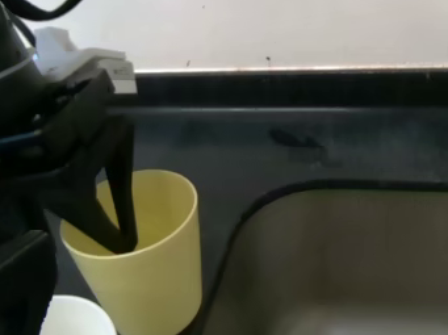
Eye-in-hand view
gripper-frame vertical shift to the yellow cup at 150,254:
down 9 cm
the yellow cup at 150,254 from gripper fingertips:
14 cm
